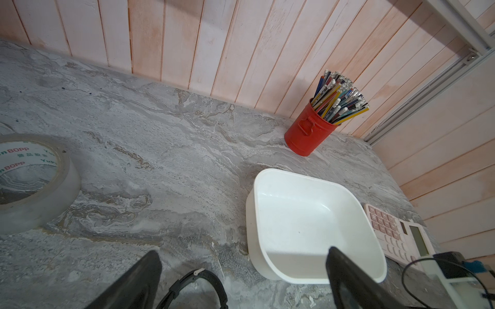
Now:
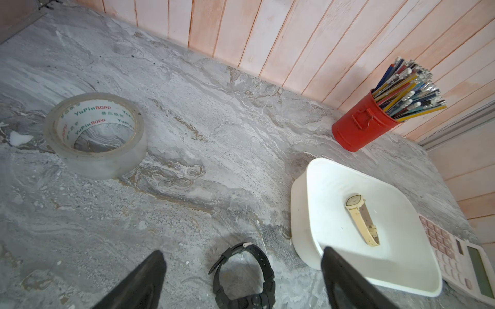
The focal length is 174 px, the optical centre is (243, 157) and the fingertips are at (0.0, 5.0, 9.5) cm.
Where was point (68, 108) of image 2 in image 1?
out of view
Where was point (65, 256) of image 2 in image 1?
out of view
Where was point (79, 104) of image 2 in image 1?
out of view
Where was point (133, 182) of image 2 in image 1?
[62, 227]
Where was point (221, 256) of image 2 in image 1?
[168, 291]
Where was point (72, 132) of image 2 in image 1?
out of view
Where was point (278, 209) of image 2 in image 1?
[234, 226]
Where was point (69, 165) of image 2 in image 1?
out of view
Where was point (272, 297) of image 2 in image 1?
out of view
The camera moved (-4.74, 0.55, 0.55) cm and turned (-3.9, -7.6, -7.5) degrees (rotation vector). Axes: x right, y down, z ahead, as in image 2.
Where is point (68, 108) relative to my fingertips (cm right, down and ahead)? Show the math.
Same point in image 1: out of view, so can't triangulate
Estimated depth ≈ 20.4 cm
Right of the camera ≈ -20.5 cm
Down from the camera ≈ -5.5 cm
Offset = (right, down, depth) - fingertips = (-20.5, -5.5, 20.4) - (0.0, 5.0, 9.5) = (-20.5, -10.5, 10.9) cm
Between the fingers? no
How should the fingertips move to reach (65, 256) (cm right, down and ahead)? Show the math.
Same point in image 1: out of view, so can't triangulate
Estimated depth ≈ 17.7 cm
Right of the camera ≈ -18.2 cm
Down from the camera ≈ 9.4 cm
Offset = (right, down, depth) - fingertips = (-18.2, 9.4, 17.7) - (0.0, 5.0, 9.5) = (-18.2, 4.4, 8.2) cm
Between the fingers? no
